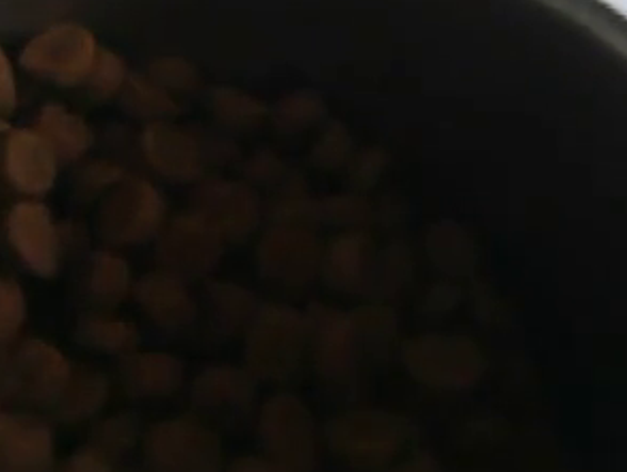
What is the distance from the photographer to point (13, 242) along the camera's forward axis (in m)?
0.106

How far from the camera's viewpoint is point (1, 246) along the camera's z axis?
106 millimetres

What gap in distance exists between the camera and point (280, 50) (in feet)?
0.406

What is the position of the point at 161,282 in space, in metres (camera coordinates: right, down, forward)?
(-0.016, 0.005, 0.112)

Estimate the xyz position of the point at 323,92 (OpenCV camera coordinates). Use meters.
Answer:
(0.001, -0.017, 0.127)

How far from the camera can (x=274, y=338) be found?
0.098 meters

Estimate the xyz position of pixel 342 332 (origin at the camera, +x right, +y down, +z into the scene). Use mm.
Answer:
(2, 9, 98)

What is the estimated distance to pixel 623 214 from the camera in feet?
0.362

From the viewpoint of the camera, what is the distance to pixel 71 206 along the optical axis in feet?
0.375

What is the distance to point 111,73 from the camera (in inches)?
4.62

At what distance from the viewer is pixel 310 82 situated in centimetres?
12.7

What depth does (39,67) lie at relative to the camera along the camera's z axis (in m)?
0.112

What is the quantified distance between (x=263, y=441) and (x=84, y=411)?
1.8 centimetres
